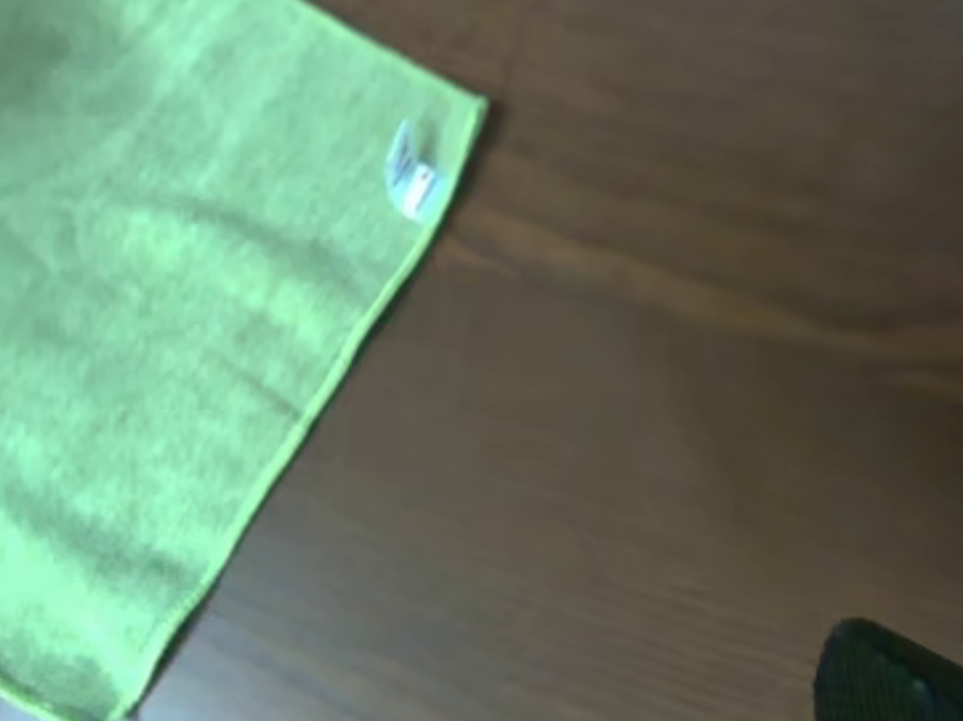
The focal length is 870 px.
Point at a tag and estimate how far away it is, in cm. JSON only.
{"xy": [408, 174], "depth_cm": 35.3}
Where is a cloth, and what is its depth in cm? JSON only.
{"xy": [49, 248], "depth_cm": 36.1}
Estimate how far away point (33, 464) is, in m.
0.341
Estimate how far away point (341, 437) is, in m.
0.333
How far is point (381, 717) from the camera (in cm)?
31.0
